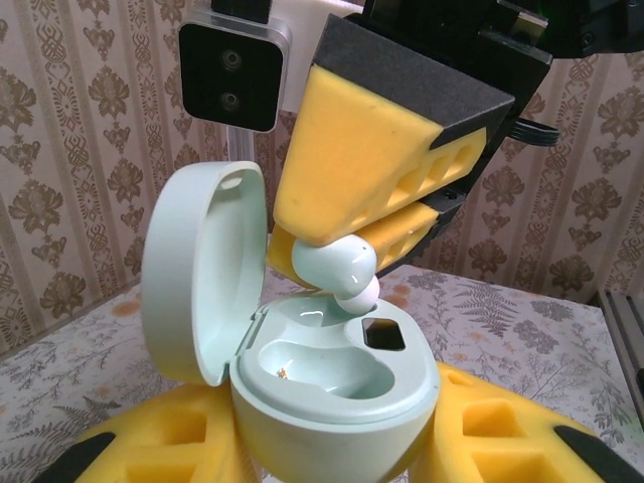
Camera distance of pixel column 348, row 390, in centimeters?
8.2cm
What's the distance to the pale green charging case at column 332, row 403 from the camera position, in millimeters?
68mm
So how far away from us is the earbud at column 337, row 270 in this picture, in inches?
3.6in
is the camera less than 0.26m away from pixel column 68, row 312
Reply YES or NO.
NO
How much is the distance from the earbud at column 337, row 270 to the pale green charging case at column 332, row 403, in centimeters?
3.1cm
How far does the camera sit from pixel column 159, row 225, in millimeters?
68mm
